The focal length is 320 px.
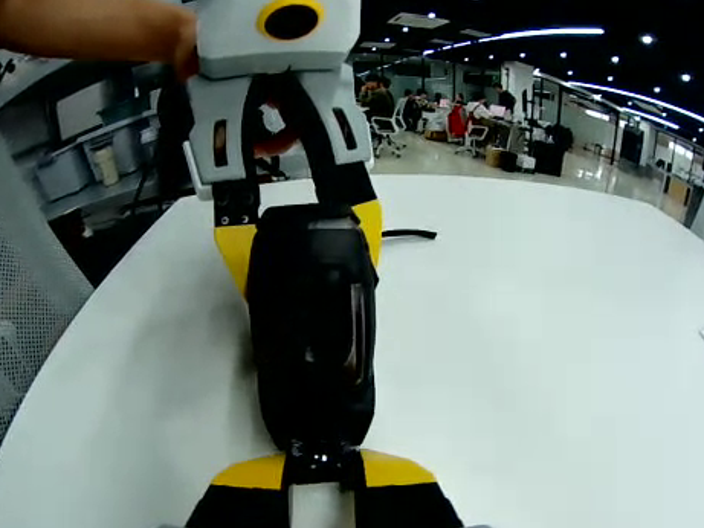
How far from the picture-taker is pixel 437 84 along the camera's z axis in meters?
5.339

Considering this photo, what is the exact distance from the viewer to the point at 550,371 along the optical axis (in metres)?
0.158

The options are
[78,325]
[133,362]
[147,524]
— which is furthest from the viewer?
[78,325]

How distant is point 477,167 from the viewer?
3.947 metres

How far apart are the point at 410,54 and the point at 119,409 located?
6621mm

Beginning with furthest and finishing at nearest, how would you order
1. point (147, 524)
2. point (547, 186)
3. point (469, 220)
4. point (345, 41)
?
point (547, 186) → point (469, 220) → point (345, 41) → point (147, 524)

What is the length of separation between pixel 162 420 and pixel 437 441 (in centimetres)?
13.5

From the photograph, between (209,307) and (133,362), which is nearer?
(133,362)

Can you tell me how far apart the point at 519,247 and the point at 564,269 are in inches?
2.05

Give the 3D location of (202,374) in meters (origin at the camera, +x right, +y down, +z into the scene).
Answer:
(-0.083, 0.060, 0.158)

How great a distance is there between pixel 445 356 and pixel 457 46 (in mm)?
6703

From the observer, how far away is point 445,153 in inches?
178.49

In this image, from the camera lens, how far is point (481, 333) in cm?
19.0

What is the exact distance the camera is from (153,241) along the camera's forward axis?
32.0 cm

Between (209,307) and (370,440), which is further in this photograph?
(209,307)

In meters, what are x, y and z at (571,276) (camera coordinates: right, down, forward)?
(0.208, 0.006, 0.254)

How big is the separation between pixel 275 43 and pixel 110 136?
4.313ft

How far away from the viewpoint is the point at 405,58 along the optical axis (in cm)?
520.2

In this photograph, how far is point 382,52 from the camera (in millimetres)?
5168

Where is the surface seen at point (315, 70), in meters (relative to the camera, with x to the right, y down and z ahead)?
(-0.017, -0.106, 0.153)

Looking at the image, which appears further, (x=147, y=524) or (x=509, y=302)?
(x=509, y=302)

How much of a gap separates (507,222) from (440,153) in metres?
4.559

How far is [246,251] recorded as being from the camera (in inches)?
5.64
